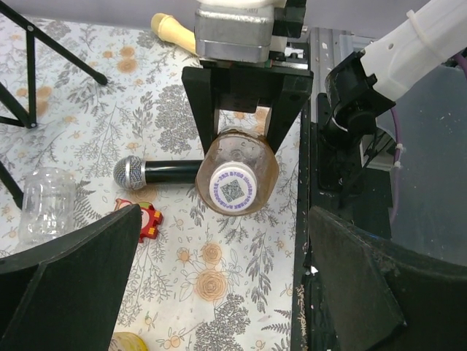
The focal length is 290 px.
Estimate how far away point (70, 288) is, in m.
0.08
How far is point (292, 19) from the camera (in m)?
0.15
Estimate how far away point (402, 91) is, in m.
0.35
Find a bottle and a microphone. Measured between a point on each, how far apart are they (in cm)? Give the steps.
Bottle: pixel (237, 175), depth ≈ 17.5 cm
Microphone: pixel (133, 172), depth ≈ 40.0 cm
Gap across the image ≈ 13.7 cm
Depth gap = 40.0 - 17.5 = 22.5 cm
Distance = sqrt(gap across the image^2 + depth gap^2) = sqrt(13.7^2 + 22.5^2) = 26.3 cm
